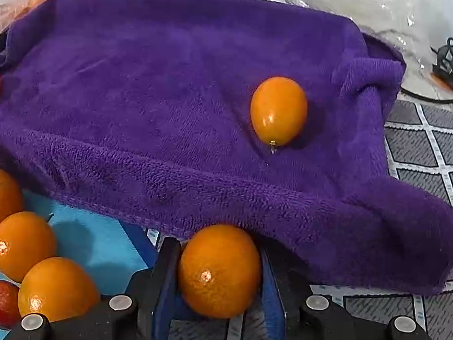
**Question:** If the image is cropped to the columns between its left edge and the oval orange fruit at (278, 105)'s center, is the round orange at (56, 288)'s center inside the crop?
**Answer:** yes

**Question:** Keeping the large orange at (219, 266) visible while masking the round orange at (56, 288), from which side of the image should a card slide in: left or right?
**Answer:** left

